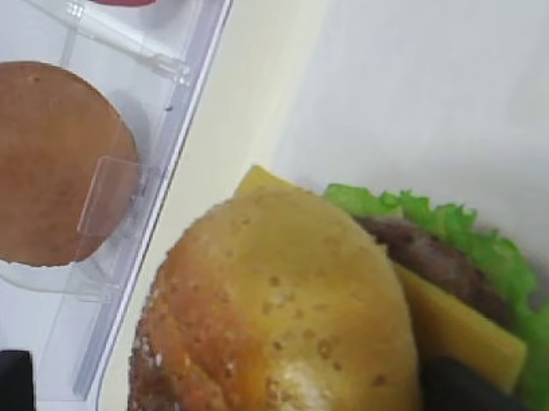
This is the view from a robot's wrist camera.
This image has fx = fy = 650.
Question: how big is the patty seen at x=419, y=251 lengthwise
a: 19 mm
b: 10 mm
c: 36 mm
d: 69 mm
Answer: c

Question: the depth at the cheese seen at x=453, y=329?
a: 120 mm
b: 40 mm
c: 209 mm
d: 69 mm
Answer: a

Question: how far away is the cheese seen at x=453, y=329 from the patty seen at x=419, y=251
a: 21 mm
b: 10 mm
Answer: a

